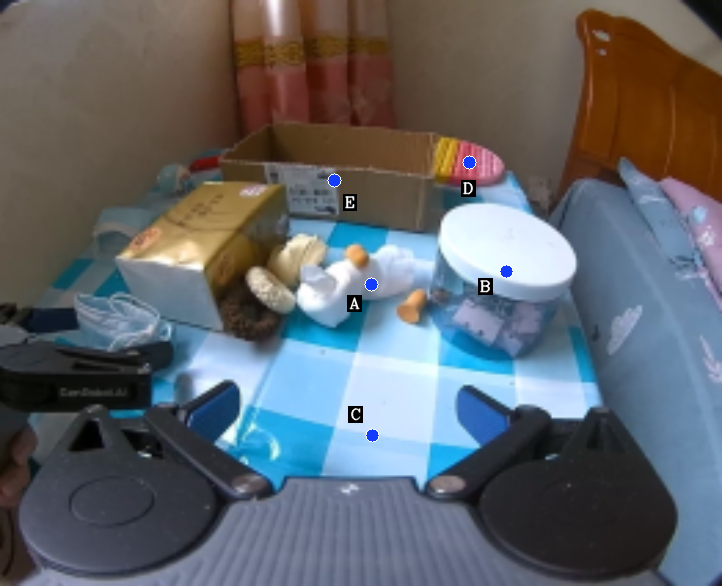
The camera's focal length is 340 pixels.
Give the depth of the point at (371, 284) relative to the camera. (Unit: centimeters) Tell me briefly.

I'd say 24.5 centimeters.

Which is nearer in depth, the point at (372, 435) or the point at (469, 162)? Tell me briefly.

The point at (372, 435) is nearer the lens.

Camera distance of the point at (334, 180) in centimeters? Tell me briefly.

30.8 centimeters or so.

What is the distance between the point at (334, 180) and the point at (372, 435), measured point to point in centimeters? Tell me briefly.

About 23.4 centimeters, straight-line.

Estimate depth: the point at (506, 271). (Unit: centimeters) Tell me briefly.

About 17.9 centimeters from the camera.

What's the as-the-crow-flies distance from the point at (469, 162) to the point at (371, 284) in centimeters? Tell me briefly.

approx 34.8 centimeters

